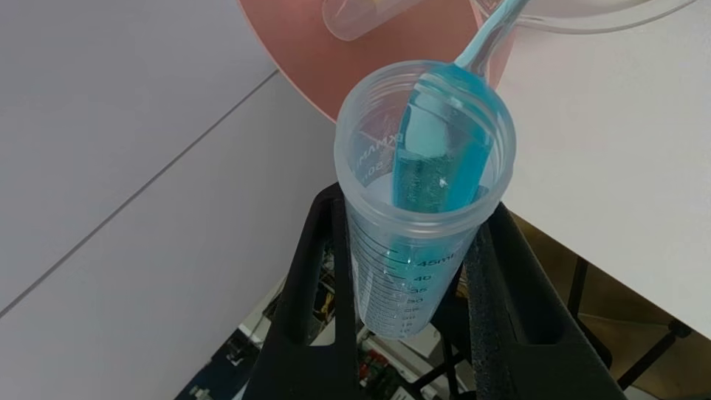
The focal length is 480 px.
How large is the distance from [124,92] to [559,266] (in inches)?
65.59

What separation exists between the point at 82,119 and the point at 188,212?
157 millimetres

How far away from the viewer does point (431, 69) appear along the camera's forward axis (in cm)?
9.8

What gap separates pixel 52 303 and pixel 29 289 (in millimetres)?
30

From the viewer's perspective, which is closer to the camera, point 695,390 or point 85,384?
point 85,384

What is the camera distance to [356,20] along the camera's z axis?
247 millimetres

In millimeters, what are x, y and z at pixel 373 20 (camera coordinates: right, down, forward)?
(10, -92, 247)

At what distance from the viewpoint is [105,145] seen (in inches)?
12.80

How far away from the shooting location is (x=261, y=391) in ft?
0.237

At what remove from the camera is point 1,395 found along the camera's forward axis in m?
0.366

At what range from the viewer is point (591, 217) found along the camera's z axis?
315mm

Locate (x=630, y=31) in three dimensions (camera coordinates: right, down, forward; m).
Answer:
(0.124, -0.076, 0.211)

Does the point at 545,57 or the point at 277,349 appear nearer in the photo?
the point at 277,349

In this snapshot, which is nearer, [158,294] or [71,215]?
[71,215]

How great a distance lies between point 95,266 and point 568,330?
388 mm

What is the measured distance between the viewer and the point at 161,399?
606 millimetres

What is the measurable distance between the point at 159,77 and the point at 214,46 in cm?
4.9

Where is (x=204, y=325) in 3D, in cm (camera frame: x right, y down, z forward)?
(-18.8, 15.8, 59.7)

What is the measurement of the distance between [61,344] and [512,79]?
0.402 metres

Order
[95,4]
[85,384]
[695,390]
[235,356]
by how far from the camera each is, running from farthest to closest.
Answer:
[235,356] > [695,390] > [85,384] > [95,4]

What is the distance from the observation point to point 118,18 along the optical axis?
28.2 cm

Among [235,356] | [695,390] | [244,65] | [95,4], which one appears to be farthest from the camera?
[235,356]

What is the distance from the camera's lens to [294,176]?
0.585 meters
